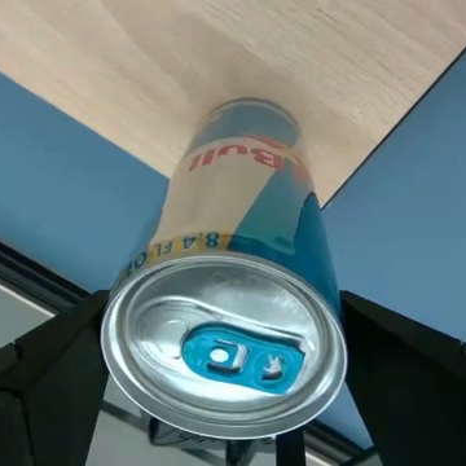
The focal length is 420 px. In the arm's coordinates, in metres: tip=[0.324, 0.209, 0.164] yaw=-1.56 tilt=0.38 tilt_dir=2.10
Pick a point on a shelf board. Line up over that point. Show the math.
Shelf board: pixel (285, 52)
Going straight down, the gripper lands at: (223, 309)
Error right in the image ≈ -0.003 m
Error up in the image ≈ 0.050 m
Image right, in the arm's axes = (cos(yaw), sin(yaw)) = (cos(-1.56), sin(-1.56)) = (0.011, -1.000)
Image up, in the arm's axes = (-sin(yaw), cos(yaw)) = (1.000, 0.011)
Move = error right · image right + error up · image up = -0.003 · (0.011, -1.000) + 0.050 · (1.000, 0.011) = (0.050, 0.004) m
Target = tip + move = (0.324, 0.209) + (0.050, 0.004) = (0.374, 0.213) m
Distance to move = √(0.050² + 0.004²) = 0.050 m
Lined up before moving (within 0.02 m)? 0.050 ≥ 0.02, so no
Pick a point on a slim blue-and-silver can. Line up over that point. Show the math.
Slim blue-and-silver can: pixel (246, 196)
Going straight down, the gripper lands at: (223, 309)
Error right in the image ≈ 0.002 m
Error up in the image ≈ 0.027 m
Image right, in the arm's axes = (cos(yaw), sin(yaw)) = (cos(-1.56), sin(-1.56)) = (0.011, -1.000)
Image up, in the arm's axes = (-sin(yaw), cos(yaw)) = (1.000, 0.011)
Move = error right · image right + error up · image up = 0.002 · (0.011, -1.000) + 0.027 · (1.000, 0.011) = (0.027, -0.002) m
Target = tip + move = (0.324, 0.209) + (0.027, -0.002) = (0.351, 0.207) m
Distance to move = √(0.027² + (-0.002)²) = 0.027 m
Lined up before moving (within 0.02 m)? 0.027 ≥ 0.02, so no
